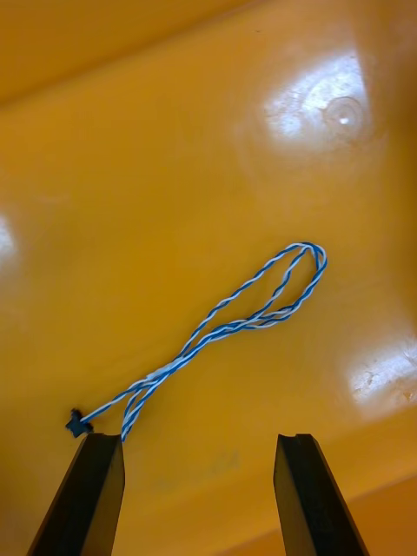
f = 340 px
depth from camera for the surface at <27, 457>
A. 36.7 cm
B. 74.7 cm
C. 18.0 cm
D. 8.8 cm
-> C. 18.0 cm
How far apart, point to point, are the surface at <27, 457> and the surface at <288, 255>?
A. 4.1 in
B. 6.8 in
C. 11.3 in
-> B. 6.8 in
